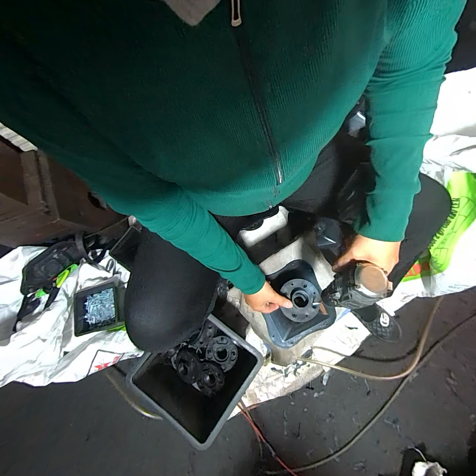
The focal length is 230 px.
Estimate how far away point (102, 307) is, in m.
0.695
